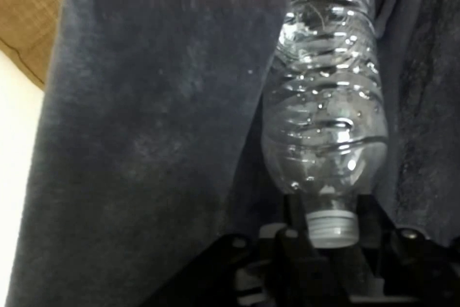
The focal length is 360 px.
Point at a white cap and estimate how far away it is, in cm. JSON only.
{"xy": [332, 224], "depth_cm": 15.5}
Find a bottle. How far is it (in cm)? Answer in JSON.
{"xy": [324, 118], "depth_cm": 16.3}
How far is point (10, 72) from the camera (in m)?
1.00
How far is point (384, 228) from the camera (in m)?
0.13
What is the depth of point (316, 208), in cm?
15.9
